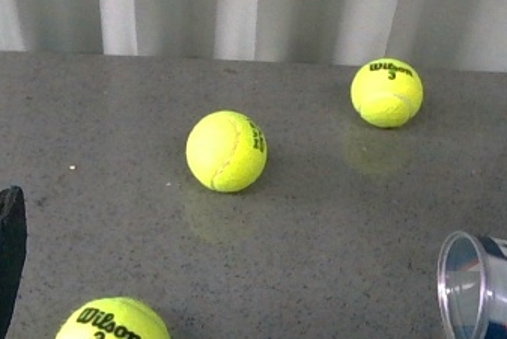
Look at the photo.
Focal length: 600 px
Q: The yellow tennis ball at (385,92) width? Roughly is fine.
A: ~3 inches.
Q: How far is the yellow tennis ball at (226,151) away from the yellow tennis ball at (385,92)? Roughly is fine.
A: ~7 inches.
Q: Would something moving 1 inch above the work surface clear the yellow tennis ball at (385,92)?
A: No.
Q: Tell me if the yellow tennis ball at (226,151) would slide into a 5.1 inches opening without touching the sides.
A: Yes.
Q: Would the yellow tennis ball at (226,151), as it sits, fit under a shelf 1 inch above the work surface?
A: No.
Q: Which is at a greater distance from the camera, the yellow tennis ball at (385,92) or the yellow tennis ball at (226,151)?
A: The yellow tennis ball at (385,92).
